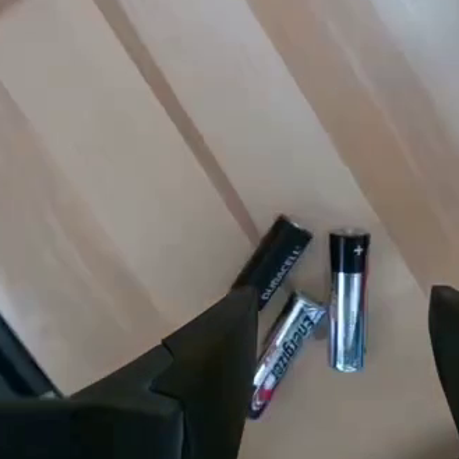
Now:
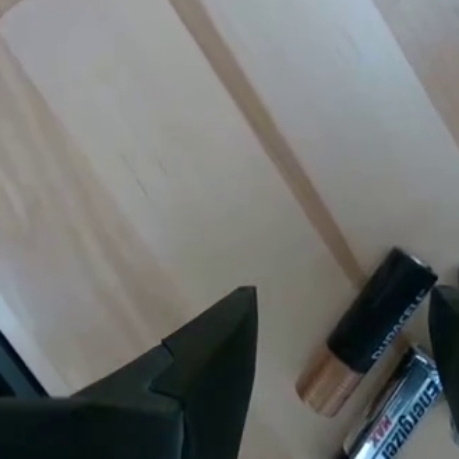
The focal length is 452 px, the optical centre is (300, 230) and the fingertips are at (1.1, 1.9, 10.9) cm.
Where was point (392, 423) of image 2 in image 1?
[278, 348]
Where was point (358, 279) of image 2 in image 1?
[255, 240]
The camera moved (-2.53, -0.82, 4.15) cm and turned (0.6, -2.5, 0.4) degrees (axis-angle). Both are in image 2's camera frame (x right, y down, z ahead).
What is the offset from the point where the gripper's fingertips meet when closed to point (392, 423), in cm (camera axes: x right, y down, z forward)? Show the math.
In image 1: (278, 348)
Lens distortion: small
Corrected for the turn = (278, 348) rotated by (-0.6, 2.5, -0.4) degrees = (299, 353)
Disparity in x = 299 - 392 = -93 px
Pixels from centre = 299 - 300 = -1 px
Depth = (focal length × move right - pixels from centre × move ahead) / disparity = (452 × (-2.53) - (-1) × 4.15) / (-93) = (-1143.56 - (-4.15)) / (-93) = -1139.41 / (-93) = 12.3 cm
Right of the camera = (x - centre x) × depth / focal length = (392 - 300) × 12.3 / 452 = 2.5 cm
Down from the camera = (y - centre y) × depth / focal length = (423 - 230) × 12.3 / 452 = 5.3 cm
Offset = (right, down, depth) - fingertips = (2.5, 5.3, 12.3) - (1.1, 1.9, 10.9) = (1.4, 3.4, 1.4) cm
If I closed now, would that point be between the fingertips? no
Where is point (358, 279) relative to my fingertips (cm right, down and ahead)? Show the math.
In image 1: (255, 240)
Lens distortion: small
Corrected for the turn = (255, 240) rotated by (-0.6, 2.5, -0.4) degrees = (275, 245)
Disparity in x = 275 - 358 = -83 px
Pixels from centre = 275 - 300 = -25 px
Depth = (focal length × move right - pixels from centre × move ahead) / disparity = (452 × (-2.53) - (-25) × 4.15) / (-83) = (-1143.56 - (-103.75)) / (-83) = -1039.81 / (-83) = 12.5 cm
Right of the camera = (x - centre x) × depth / focal length = (358 - 300) × 12.5 / 452 = 1.6 cm
Down from the camera = (y - centre y) × depth / focal length = (279 - 230) × 12.5 / 452 = 1.4 cm
Offset = (right, down, depth) - fingertips = (1.6, 1.4, 12.5) - (1.1, 1.9, 10.9) = (0.5, -0.5, 1.6) cm
If I closed now, would that point be between the fingertips? no
